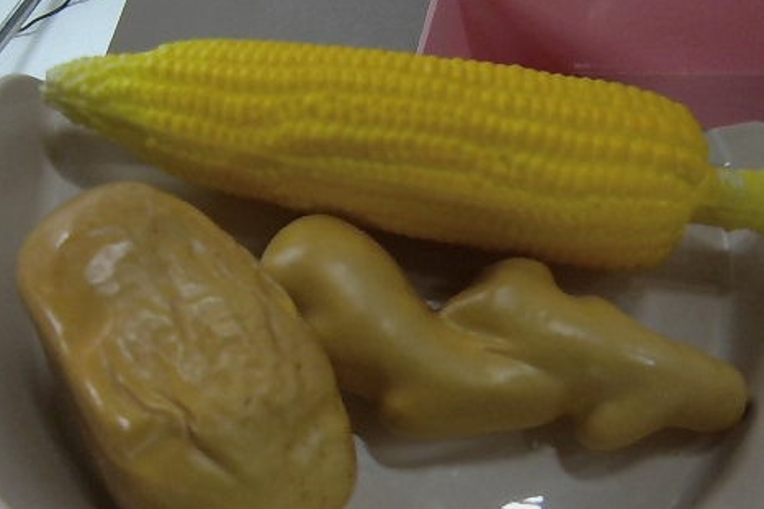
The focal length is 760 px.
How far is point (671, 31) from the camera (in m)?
0.390
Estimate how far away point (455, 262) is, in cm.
20.3
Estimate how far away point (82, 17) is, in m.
0.883
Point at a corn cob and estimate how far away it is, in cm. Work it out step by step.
Location: (581, 171)
Edge pixels: (405, 233), (436, 58)
Size in pixels = sqrt((436 - 405)^2 + (233 - 58)^2) = 178 px
Physical size ≈ 4.4 cm
Depth = focal length * physical size / size in pixels = 760 * 4.4 / 178 = 18.8 cm
